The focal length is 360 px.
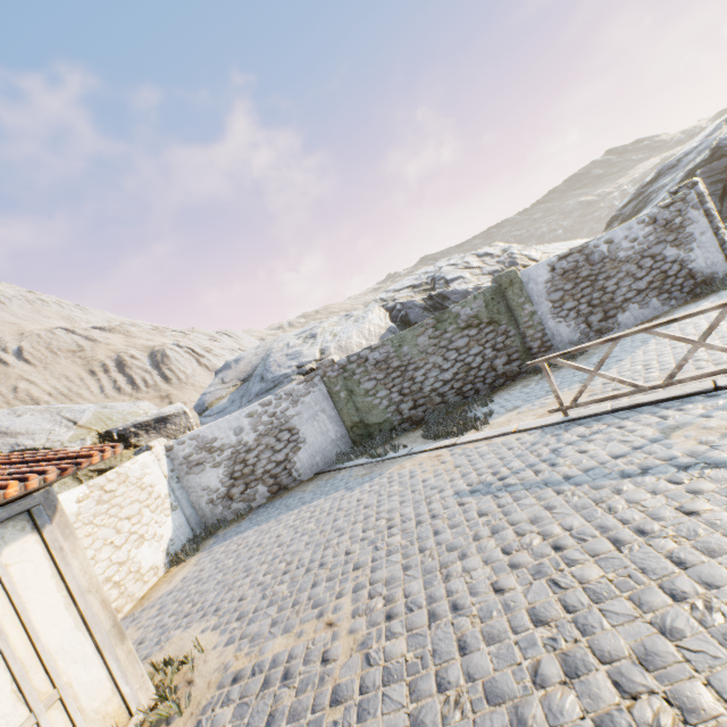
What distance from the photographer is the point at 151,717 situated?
4184 mm

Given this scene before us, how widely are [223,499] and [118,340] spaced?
42.4 metres

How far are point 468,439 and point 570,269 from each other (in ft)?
22.2

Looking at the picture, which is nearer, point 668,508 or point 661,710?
point 661,710

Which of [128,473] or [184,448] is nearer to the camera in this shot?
[128,473]

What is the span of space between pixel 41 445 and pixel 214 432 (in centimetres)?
500

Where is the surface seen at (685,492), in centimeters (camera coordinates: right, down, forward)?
(337, 135, 381)

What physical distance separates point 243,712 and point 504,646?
2.78 meters

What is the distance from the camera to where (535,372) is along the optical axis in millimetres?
11312

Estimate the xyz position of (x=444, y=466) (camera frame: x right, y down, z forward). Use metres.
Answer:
(1.67, 2.12, 7.48)

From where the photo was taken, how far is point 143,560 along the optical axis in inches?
351

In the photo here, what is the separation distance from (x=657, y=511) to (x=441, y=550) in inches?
96.5

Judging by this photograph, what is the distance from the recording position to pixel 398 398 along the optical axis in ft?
38.6

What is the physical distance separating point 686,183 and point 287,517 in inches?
584

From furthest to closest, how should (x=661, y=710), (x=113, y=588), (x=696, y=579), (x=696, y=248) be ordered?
(x=696, y=248) → (x=113, y=588) → (x=696, y=579) → (x=661, y=710)

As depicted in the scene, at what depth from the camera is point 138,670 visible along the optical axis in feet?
14.8

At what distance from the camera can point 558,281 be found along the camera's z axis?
36.8ft

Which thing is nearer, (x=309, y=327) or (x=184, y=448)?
(x=184, y=448)

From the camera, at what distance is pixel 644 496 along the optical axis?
4020 millimetres

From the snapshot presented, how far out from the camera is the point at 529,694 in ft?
8.70

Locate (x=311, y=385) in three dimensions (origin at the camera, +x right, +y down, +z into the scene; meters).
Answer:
(-1.70, 0.73, 11.96)

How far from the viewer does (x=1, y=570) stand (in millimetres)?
3705

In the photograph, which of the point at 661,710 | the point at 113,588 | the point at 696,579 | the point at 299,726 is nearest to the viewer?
the point at 661,710
